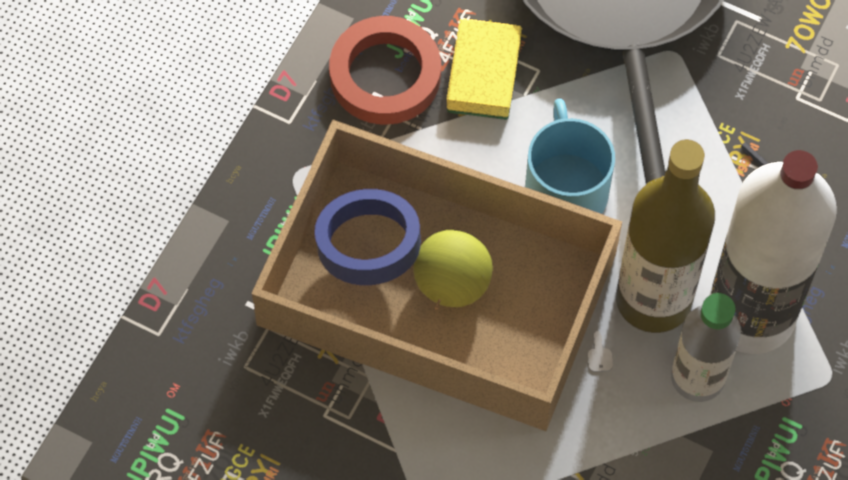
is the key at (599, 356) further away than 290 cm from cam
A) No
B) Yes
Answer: A) No
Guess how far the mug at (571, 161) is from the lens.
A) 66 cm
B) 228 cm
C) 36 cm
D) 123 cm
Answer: B) 228 cm
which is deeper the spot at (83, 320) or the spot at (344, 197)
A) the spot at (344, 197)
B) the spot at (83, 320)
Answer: B) the spot at (83, 320)
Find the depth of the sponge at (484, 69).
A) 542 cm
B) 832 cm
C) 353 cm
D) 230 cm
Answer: D) 230 cm
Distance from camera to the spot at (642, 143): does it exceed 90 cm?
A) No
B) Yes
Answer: B) Yes
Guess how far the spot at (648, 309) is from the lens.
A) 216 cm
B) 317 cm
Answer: A) 216 cm
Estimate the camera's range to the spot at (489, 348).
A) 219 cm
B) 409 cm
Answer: A) 219 cm
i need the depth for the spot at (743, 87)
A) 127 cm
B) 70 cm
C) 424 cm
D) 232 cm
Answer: D) 232 cm
